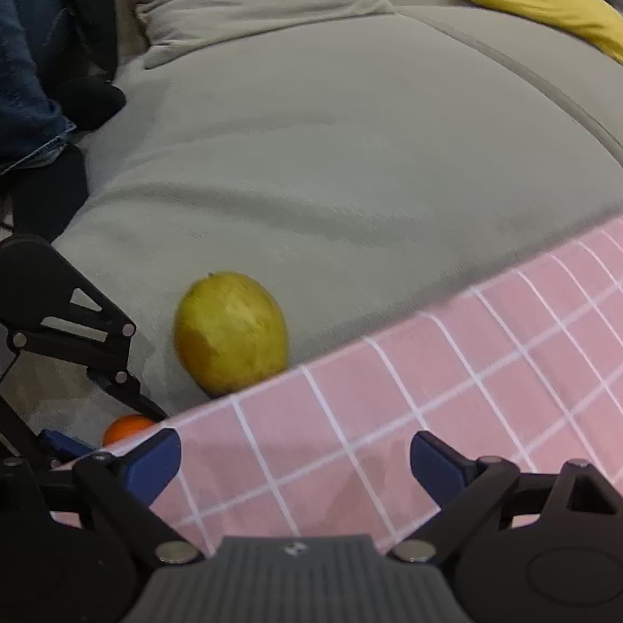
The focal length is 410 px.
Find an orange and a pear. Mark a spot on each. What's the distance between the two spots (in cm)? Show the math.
Orange: at (127, 428), depth ~ 20.4 cm
Pear: at (230, 331), depth ~ 20.3 cm
Difference in the image plane ~ 7.9 cm
Depth difference = 20.4 - 20.3 = 0.1 cm
Distance = sqrt(difference in the image plane**2 + depth difference**2) = sqrt(7.9**2 + 0.1**2) = 7.9 cm
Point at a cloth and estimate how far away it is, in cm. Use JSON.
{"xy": [545, 353], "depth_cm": 20.6}
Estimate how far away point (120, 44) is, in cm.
52.0
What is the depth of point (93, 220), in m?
0.296
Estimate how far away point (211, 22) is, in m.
0.441
